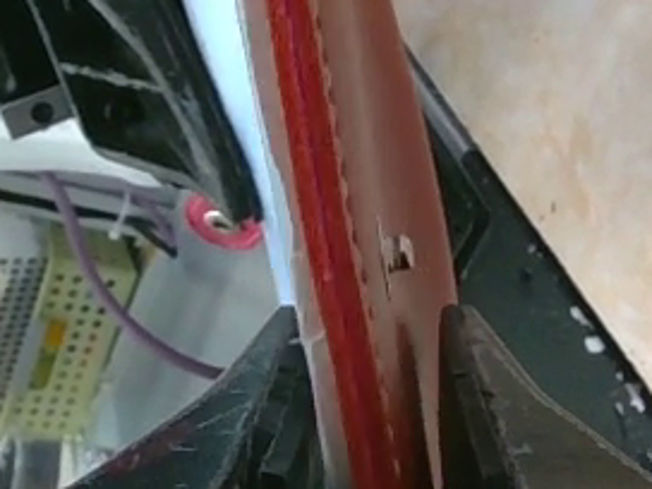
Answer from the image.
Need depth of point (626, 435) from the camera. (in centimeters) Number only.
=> 39.0
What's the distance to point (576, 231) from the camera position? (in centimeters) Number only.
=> 43.9
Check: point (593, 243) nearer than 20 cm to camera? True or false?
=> false
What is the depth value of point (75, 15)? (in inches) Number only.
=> 10.0
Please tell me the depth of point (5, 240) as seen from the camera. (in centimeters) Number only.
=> 93.7
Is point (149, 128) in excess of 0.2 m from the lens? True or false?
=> true
